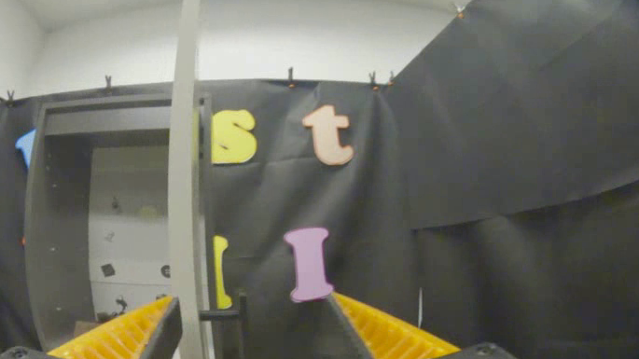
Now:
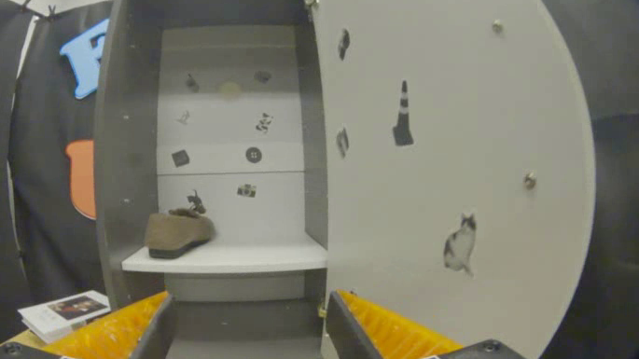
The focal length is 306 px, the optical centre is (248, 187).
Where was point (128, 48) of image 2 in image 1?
[48, 185]
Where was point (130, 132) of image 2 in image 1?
[57, 258]
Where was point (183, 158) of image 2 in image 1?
[110, 270]
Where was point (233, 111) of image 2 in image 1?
[148, 231]
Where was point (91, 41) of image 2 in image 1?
hidden
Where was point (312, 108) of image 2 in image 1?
[205, 238]
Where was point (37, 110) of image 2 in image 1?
[0, 199]
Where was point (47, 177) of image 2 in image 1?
[9, 262]
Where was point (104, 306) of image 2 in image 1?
out of view
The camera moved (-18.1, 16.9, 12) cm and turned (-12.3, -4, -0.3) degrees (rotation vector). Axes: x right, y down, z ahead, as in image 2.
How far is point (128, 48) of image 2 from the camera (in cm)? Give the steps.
Same point in image 1: (48, 185)
Lens distortion: too large to triangulate
Depth by eye: about 49.7 cm
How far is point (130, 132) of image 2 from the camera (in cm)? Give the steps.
Same point in image 1: (57, 258)
Lens distortion: too large to triangulate
Depth by eye: about 53.2 cm
